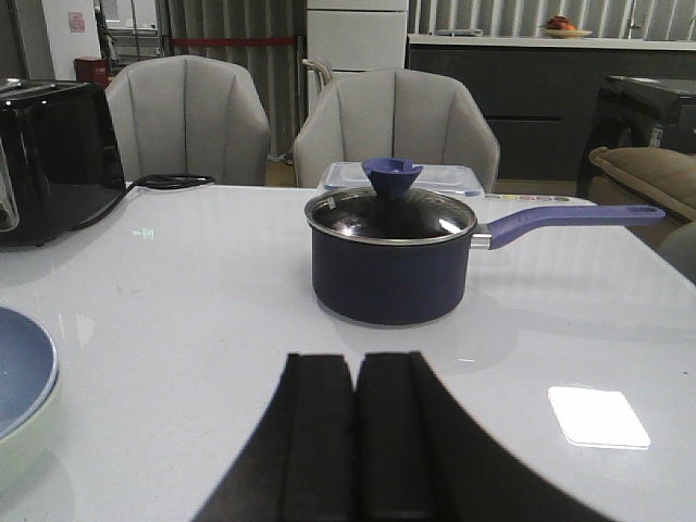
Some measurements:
- How far from the surface at (344, 158) is the blue bowl @ (20, 370)? Use centimetres. If something is missing from the image, reply null.
- 104.1 cm.
